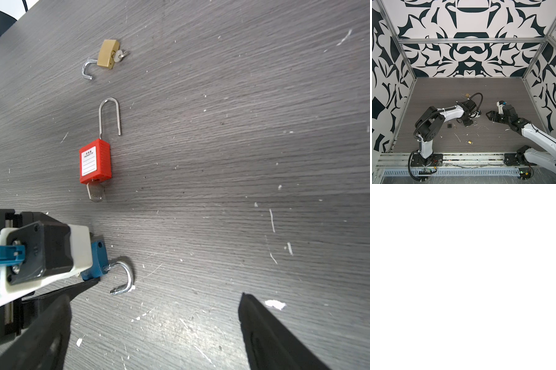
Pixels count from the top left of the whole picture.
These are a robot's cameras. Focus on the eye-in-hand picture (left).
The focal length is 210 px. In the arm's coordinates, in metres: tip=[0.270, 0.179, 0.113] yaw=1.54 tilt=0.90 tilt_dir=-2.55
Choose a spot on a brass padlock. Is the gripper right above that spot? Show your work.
Brass padlock: at (107, 54)
Spot straight below the gripper: (224, 273)
Gap right in the picture ≈ -0.137 m
Gap up in the picture ≈ 0.263 m
Picture right, in the arm's axes = (cos(yaw), sin(yaw)) = (cos(1.54), sin(1.54)) = (0.031, 1.000)
Picture up, in the arm's axes = (-sin(yaw), cos(yaw)) = (-1.000, 0.031)
Move = gap right × picture right + gap up × picture up = -0.137 × (0.031, 1.000) + 0.263 × (-1.000, 0.031) = (-0.267, -0.129) m
Target = tip + move = (0.270, 0.179) + (-0.267, -0.129) = (0.003, 0.050) m
Length of the move = √((-0.267)² + (-0.129)²) = 0.297 m
Lined up (within 0.02 m)? 0.297 ≥ 0.02, so no
